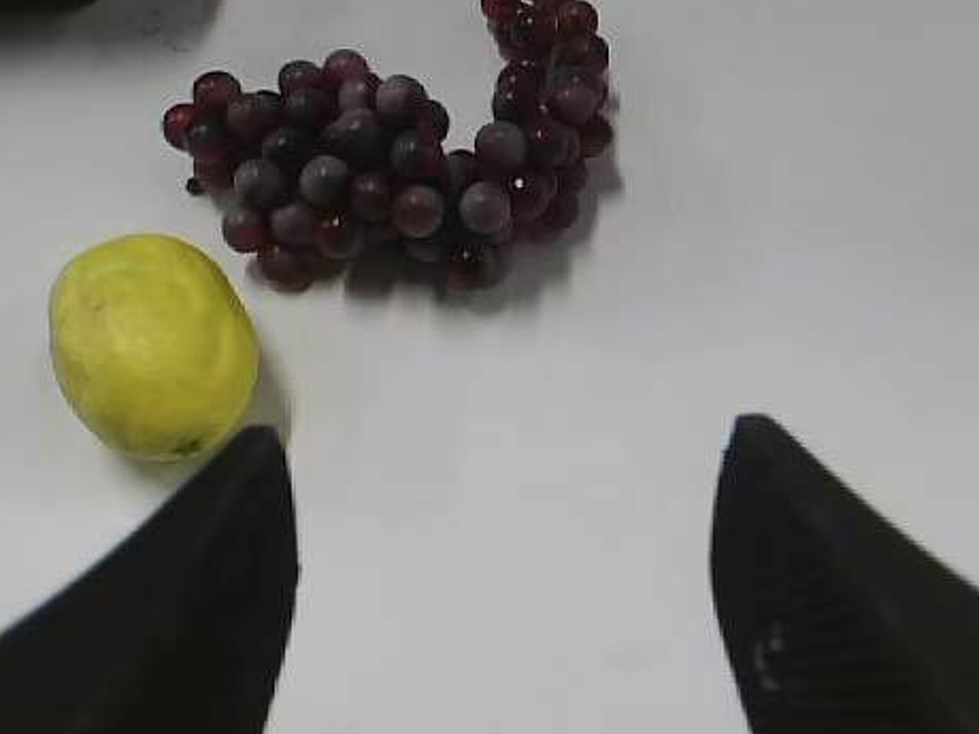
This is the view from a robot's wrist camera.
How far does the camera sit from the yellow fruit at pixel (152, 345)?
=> 31.7 cm
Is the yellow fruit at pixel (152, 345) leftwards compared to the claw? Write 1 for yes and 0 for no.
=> 1
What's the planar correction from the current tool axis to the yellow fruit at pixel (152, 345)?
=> left 10.5 cm and down 7.3 cm
